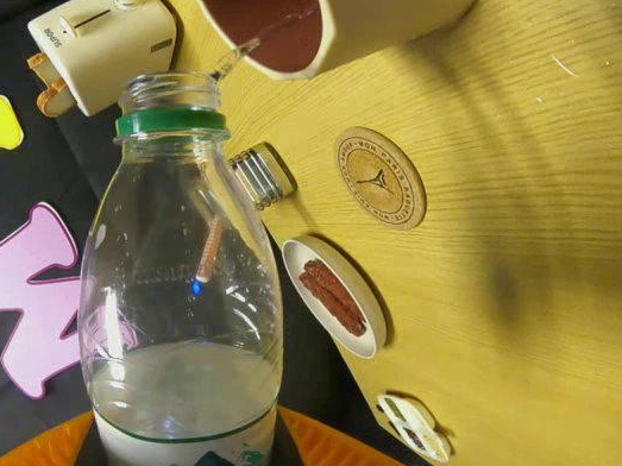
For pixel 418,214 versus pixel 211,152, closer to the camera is pixel 211,152.
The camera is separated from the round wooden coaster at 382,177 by 332 mm.
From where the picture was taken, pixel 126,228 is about 88 mm away.
